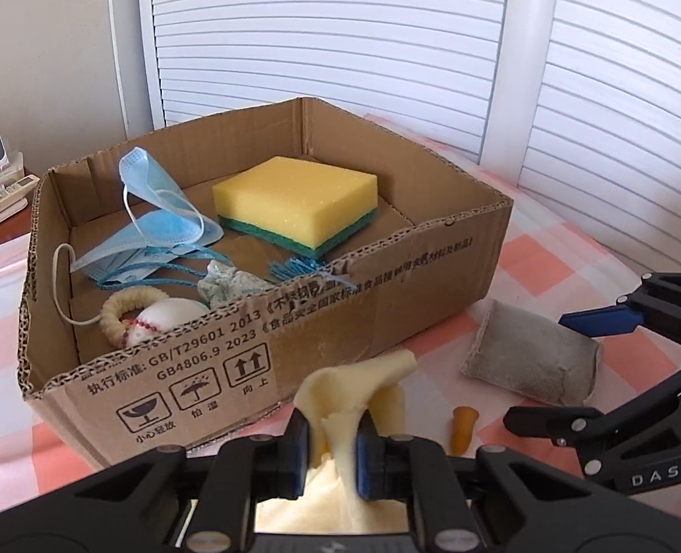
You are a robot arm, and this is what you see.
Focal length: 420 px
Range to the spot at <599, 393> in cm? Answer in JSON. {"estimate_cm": 21.2}
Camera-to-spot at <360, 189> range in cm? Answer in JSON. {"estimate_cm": 27.0}
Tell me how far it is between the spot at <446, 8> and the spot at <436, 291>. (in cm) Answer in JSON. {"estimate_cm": 38.6}
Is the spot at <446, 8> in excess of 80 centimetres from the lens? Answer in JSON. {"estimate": false}
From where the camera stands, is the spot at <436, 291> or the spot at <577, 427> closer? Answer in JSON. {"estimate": "spot at <577, 427>"}
